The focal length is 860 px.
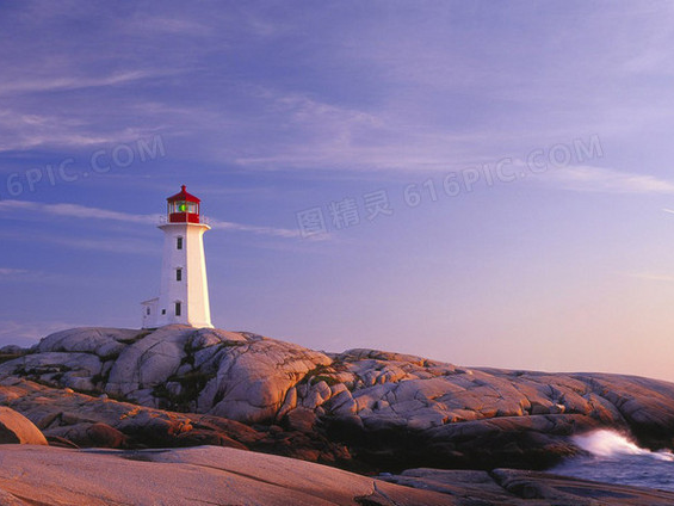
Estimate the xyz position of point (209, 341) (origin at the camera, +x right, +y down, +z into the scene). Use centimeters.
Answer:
(-703, 500, 5000)

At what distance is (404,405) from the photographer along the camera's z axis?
1598 inches

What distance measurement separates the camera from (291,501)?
1408cm

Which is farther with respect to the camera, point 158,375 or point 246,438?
point 158,375

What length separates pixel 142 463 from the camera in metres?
14.9

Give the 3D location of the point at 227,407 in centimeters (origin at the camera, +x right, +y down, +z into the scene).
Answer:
(-506, 729, 4184)

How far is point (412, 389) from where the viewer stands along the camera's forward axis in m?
42.1

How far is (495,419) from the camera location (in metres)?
38.9

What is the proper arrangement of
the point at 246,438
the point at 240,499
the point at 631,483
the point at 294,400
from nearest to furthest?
the point at 240,499
the point at 631,483
the point at 246,438
the point at 294,400

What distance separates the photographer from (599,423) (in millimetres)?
41648

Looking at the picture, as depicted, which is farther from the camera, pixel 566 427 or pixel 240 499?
pixel 566 427

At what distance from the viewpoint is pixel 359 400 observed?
41133 mm

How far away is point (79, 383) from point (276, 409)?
1210cm

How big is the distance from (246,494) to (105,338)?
40744 mm

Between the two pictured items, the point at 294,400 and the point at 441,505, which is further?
the point at 294,400

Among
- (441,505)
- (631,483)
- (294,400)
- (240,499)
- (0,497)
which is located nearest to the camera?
(0,497)

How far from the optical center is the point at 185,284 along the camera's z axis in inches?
2312

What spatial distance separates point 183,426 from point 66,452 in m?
18.6

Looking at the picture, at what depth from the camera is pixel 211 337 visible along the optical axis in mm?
50564

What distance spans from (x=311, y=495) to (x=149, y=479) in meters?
2.73

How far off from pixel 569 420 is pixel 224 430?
16339mm

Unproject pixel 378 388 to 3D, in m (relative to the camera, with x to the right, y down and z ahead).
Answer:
(2.11, 6.74, 42.97)

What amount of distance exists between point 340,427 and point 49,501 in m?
28.1
